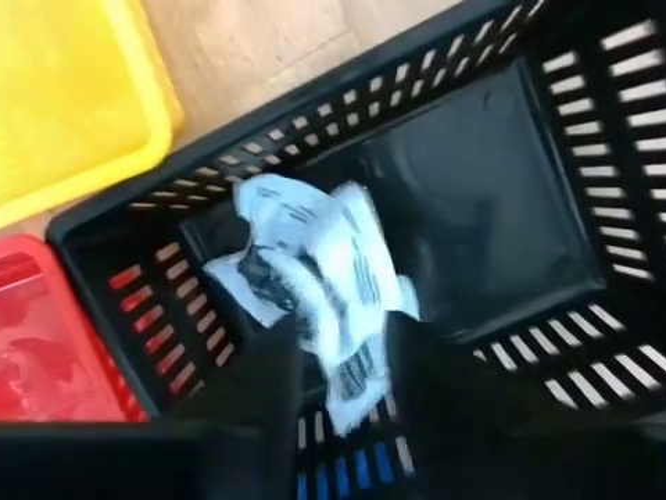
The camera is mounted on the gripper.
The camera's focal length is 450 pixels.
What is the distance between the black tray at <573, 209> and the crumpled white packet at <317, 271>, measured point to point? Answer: Best guess: 8.8 centimetres.
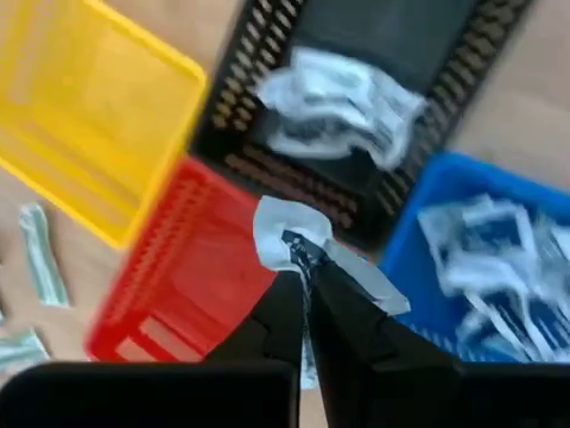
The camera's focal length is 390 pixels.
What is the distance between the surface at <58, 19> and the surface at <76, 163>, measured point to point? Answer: Best guess: 9.6 centimetres.
